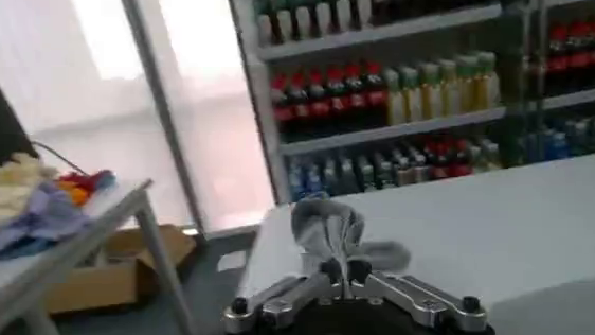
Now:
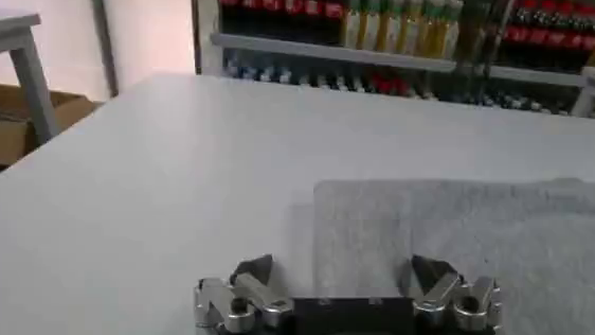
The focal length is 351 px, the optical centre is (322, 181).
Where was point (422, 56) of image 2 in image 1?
[470, 111]
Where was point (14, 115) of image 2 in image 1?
[122, 255]
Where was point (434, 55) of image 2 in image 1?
[481, 107]
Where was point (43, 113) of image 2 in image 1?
[161, 257]
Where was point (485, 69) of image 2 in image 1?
[537, 104]
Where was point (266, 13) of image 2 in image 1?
[318, 117]
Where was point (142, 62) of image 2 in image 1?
[214, 182]
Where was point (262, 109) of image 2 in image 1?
[375, 224]
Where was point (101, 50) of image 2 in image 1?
[180, 182]
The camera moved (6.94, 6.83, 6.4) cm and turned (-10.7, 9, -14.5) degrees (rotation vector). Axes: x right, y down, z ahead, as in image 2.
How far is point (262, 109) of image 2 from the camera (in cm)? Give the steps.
Match in image 1: (375, 224)
Lens distortion: small
Without the rotation = (375, 224) rotated by (10.7, -9, 14.5) degrees = (316, 163)
Parallax in x = 316 - 262 = 54 px
Pixels from centre = 316 - 322 = -6 px
Depth = (focal length * move right - pixels from centre * move ahead) / parallax = (351 * 6.94 - (-6) * 6.4) / 54 = (2435.94 - (-38.4)) / 54 = 2474.34 / 54 = 45.8 cm
